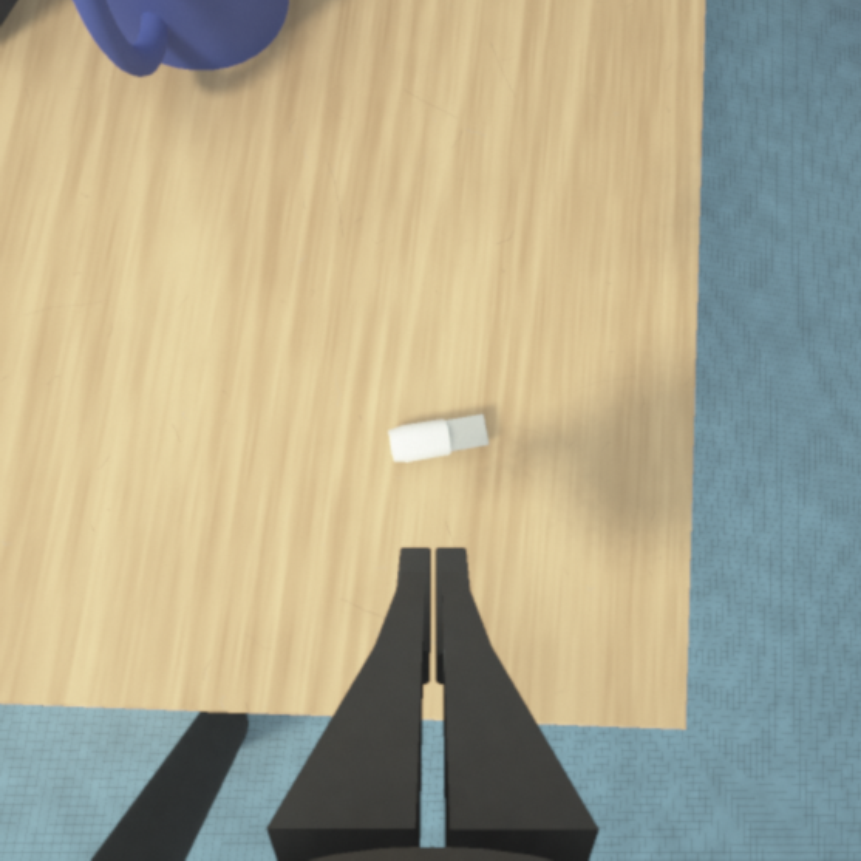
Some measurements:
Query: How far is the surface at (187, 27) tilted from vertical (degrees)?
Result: 0
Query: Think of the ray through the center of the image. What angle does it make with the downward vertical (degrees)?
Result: 10
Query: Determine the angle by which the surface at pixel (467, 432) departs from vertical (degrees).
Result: 90
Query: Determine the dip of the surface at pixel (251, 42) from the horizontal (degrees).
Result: 90
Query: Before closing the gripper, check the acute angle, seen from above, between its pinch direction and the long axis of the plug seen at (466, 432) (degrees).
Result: 10
